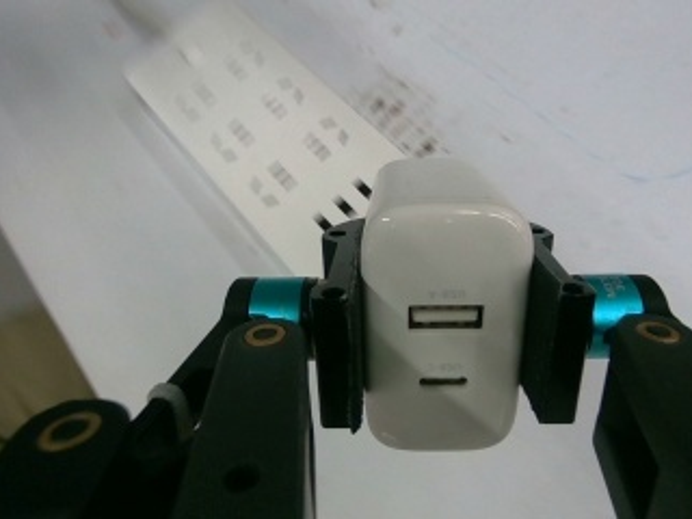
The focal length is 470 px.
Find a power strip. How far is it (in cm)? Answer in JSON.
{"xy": [290, 152], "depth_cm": 26.4}
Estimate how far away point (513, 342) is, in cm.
9.4
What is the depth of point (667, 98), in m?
0.267
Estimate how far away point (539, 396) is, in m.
0.090
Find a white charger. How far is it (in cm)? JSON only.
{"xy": [446, 238], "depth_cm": 8.8}
